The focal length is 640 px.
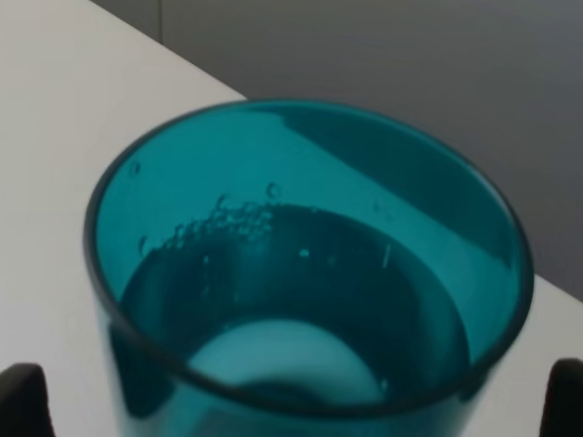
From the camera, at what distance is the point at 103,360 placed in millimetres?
210

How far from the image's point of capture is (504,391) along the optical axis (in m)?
0.223

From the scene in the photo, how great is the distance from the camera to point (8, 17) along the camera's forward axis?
346 millimetres

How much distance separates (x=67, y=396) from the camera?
20.0cm

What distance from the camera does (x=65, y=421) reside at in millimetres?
194

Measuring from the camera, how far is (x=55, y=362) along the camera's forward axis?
8.17 inches

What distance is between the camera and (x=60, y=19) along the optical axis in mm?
350

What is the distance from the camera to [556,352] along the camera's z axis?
9.36 inches
